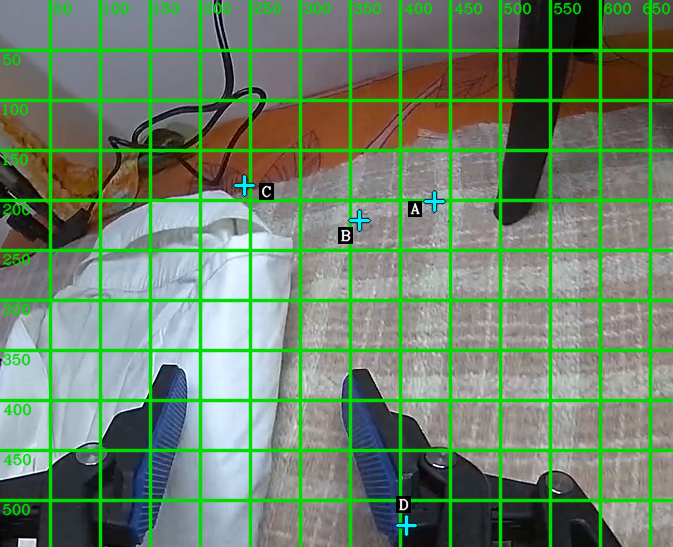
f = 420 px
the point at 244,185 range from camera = 23 centimeters.
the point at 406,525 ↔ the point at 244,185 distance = 20 centimeters.
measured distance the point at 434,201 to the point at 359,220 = 3 centimeters.
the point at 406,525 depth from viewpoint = 7 centimeters.
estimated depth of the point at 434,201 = 16 centimeters.
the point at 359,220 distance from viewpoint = 18 centimeters.
